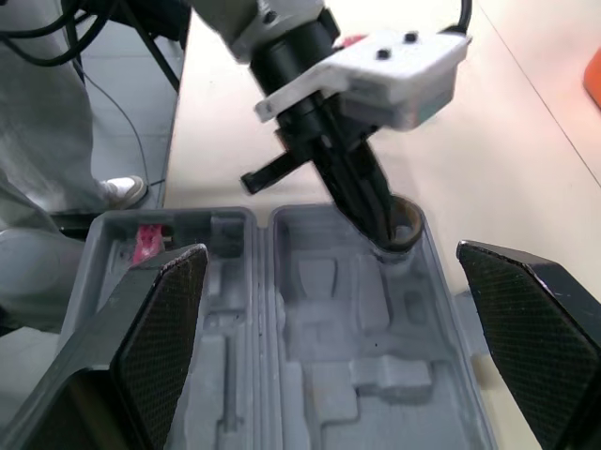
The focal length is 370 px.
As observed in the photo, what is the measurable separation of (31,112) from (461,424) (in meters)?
0.822

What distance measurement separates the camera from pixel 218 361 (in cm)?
22.2

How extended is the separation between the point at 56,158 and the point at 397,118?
2.765ft

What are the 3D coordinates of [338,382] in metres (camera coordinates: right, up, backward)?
(0.022, -0.096, -0.224)

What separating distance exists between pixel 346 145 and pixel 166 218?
15.2 centimetres

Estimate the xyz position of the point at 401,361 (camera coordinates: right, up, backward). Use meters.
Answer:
(0.062, -0.085, -0.227)

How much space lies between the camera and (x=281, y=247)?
27.6 cm

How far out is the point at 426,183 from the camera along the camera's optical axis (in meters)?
0.322

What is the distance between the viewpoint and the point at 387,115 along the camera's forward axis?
150 mm

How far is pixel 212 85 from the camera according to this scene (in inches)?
15.40

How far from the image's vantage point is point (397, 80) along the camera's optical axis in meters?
0.136

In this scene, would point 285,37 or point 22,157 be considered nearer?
point 285,37

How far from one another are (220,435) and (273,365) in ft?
0.154

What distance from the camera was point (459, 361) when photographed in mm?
226

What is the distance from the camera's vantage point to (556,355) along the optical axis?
6.4 centimetres

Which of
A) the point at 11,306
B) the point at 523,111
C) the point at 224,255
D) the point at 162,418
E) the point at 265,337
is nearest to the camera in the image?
the point at 162,418

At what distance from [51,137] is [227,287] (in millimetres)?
699

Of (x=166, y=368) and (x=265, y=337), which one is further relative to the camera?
(x=265, y=337)

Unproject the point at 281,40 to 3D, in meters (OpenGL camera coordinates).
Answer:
(-0.011, 0.095, -0.187)

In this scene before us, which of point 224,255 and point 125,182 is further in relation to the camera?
point 125,182

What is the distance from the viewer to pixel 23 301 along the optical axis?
32.0 centimetres

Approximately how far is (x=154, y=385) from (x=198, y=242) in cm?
22.2

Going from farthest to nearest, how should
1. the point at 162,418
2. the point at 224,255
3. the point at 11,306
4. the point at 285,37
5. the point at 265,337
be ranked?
the point at 11,306
the point at 224,255
the point at 265,337
the point at 285,37
the point at 162,418
